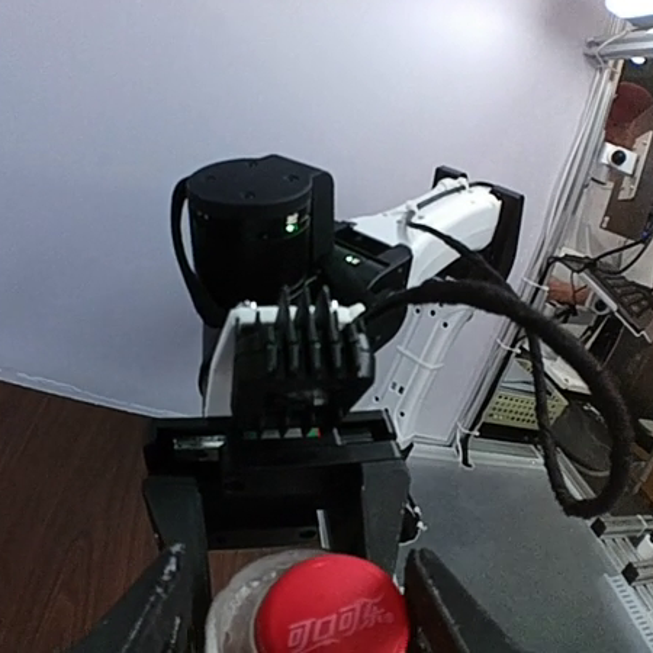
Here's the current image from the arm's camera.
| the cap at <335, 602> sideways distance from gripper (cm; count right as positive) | +0.7 |
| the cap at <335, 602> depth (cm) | 8.0 |
